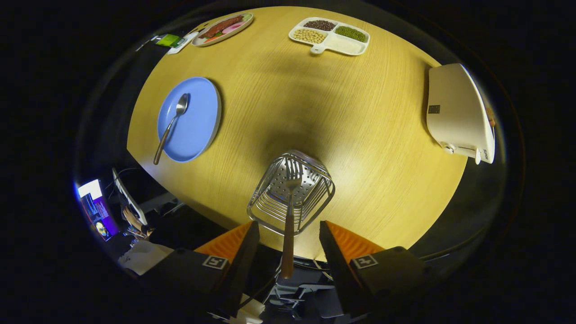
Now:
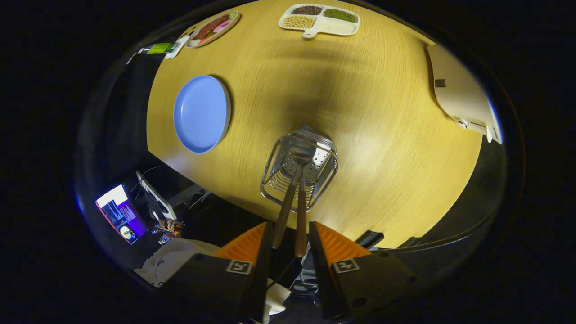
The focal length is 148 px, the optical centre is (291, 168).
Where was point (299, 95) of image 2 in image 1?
[294, 113]
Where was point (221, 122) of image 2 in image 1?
[207, 131]
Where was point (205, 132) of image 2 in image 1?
[189, 139]
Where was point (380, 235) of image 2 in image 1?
hidden
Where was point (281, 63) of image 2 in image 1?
[282, 77]
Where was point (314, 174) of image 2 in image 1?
[301, 197]
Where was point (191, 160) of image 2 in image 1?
[170, 168]
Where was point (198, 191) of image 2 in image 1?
[171, 201]
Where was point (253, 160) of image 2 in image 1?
[236, 176]
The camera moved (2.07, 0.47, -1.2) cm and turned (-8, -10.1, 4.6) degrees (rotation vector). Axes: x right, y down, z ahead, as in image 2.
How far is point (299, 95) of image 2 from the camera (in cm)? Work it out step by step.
In image 1: (294, 113)
Lens distortion: too large to triangulate
Depth by eye ≈ 21.7 cm
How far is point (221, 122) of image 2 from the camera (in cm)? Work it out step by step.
In image 1: (207, 131)
Lens distortion: too large to triangulate
Depth by eye ≈ 27.1 cm
